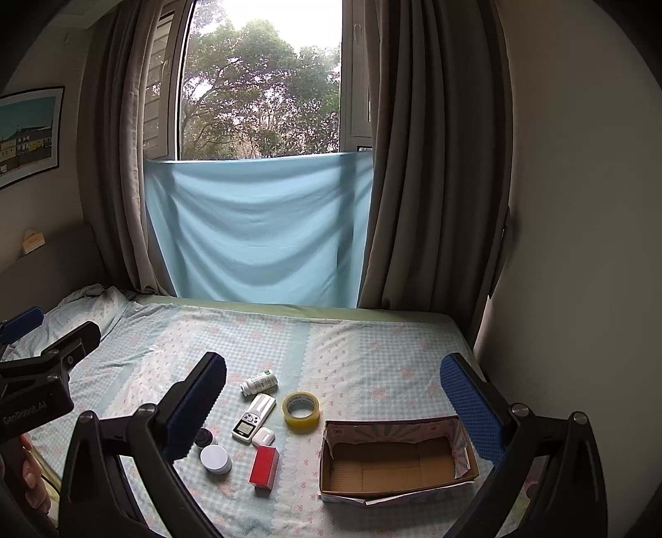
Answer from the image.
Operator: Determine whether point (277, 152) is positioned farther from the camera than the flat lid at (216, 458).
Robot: Yes.
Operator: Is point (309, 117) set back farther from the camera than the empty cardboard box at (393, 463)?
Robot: Yes.
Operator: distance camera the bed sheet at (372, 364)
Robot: Around 30.5 inches.
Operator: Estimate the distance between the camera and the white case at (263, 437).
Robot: Close to 20.8 inches.
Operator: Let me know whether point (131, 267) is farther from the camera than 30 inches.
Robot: Yes.
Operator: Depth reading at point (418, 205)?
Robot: 34.2 inches or so.
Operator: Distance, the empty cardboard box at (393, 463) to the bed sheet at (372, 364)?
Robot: They're about 13.5 inches apart.
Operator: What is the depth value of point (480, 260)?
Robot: Roughly 35.5 inches from the viewpoint.
